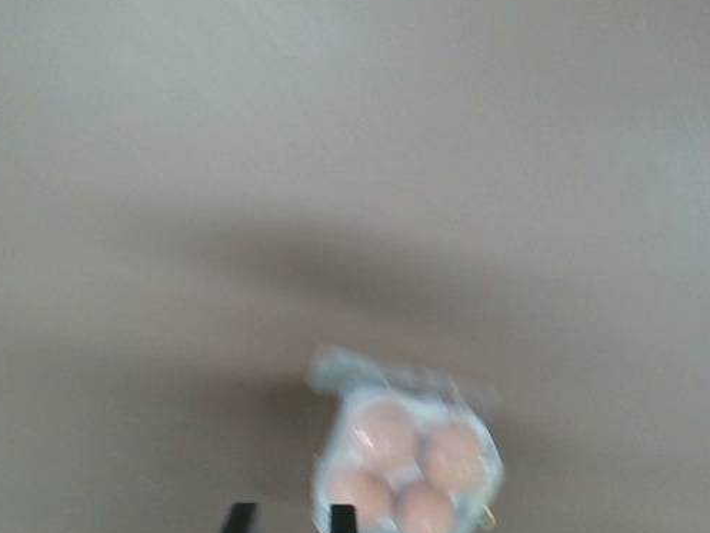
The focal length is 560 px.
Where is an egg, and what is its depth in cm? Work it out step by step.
Location: (426, 515)
Endpoints: (397, 501), (452, 528)
Size in pixels = √((452 − 397)² + (528 − 501)²) = 61 px
Actual size ≈ 4.1 cm
Distance from the camera = focal length × actual size ÷ size in pixels = 560 × 4.1 ÷ 61 = 37.6 cm
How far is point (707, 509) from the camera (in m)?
0.44
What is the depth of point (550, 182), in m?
0.34
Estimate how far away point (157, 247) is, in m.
0.34
